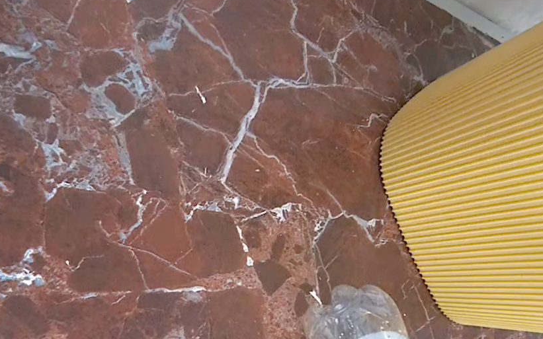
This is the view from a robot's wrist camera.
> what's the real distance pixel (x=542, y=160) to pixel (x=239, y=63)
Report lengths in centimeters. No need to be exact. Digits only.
20
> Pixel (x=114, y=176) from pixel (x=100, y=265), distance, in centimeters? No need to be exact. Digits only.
5
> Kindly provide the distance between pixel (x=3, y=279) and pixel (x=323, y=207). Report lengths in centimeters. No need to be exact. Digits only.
24
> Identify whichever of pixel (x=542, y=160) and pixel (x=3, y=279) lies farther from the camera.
pixel (x=542, y=160)
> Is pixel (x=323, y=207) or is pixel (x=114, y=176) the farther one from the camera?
pixel (x=323, y=207)
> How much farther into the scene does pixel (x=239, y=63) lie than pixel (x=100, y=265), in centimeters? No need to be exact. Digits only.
10
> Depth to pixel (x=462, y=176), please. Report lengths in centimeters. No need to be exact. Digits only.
36
